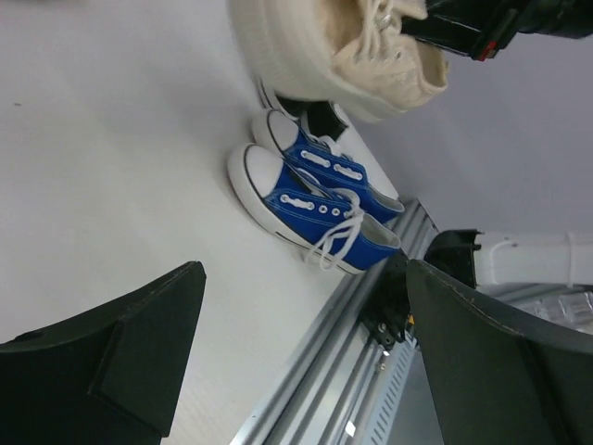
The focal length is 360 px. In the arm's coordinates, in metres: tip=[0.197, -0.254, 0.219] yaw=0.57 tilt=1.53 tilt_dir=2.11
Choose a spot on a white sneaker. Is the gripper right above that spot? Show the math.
White sneaker: at (340, 51)
Spot straight below the gripper: (123, 369)
Gap right in the image ≈ 0.023 m
Gap up in the image ≈ 0.190 m
Image right, in the arm's axes = (cos(yaw), sin(yaw)) = (cos(0.57), sin(0.57)) = (0.842, 0.540)
Image up, in the arm's axes = (-sin(yaw), cos(yaw)) = (-0.540, 0.842)
Move = gap right * image right + gap up * image up = 0.023 * (0.842, 0.540) + 0.190 * (-0.540, 0.842) = (-0.083, 0.172) m
Goal = tip + move = (0.197, -0.254) + (-0.083, 0.172) = (0.114, -0.082) m
Distance to move = sqrt((-0.083)^2 + 0.172^2) = 0.191 m
Lined up (within 0.02 m)? 0.191 >= 0.02, so no
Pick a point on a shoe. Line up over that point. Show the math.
Shoe: at (321, 220)
Spot straight below the gripper: (123, 369)
Gap right in the image ≈ 0.163 m
Gap up in the image ≈ 0.199 m
Image right, in the arm's axes = (cos(yaw), sin(yaw)) = (cos(0.57), sin(0.57)) = (0.842, 0.540)
Image up, in the arm's axes = (-sin(yaw), cos(yaw)) = (-0.540, 0.842)
Move = gap right * image right + gap up * image up = 0.163 * (0.842, 0.540) + 0.199 * (-0.540, 0.842) = (0.030, 0.256) m
Goal = tip + move = (0.197, -0.254) + (0.030, 0.256) = (0.227, 0.002) m
Distance to move = sqrt(0.030^2 + 0.256^2) = 0.258 m
Already lined up (within 0.02 m)? 0.258 >= 0.02, so no
